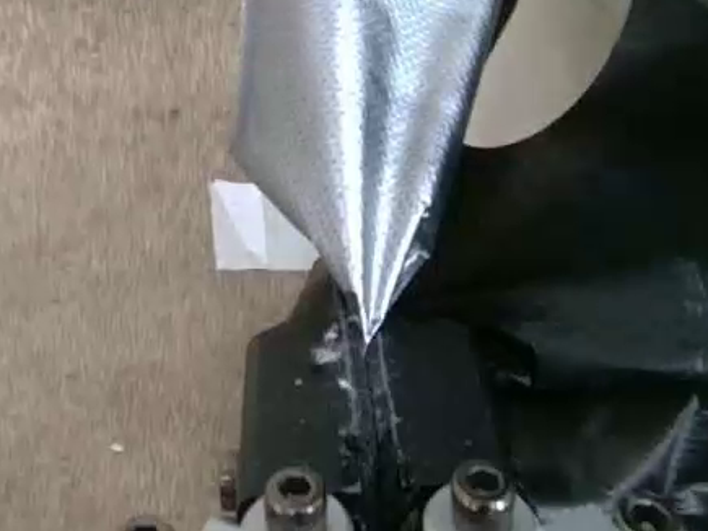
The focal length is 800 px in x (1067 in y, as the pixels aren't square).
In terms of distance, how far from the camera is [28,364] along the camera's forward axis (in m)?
0.38

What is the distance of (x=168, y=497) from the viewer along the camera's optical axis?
1.199 ft

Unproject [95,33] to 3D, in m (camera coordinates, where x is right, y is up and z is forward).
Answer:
(-0.169, 0.114, 0.503)

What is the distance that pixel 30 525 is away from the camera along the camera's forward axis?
343mm

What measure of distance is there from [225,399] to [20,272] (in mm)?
120

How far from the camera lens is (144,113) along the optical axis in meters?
0.48

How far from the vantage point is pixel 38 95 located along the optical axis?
466mm

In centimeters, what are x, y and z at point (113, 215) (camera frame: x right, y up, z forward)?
(-13.6, 2.1, 43.6)

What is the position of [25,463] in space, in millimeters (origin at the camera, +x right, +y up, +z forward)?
(-152, -69, 356)

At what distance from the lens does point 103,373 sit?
1.271 feet

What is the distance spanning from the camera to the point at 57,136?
0.45 m

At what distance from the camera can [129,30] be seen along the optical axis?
1.684ft

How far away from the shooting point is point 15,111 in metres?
0.46

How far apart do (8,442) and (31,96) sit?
178 mm
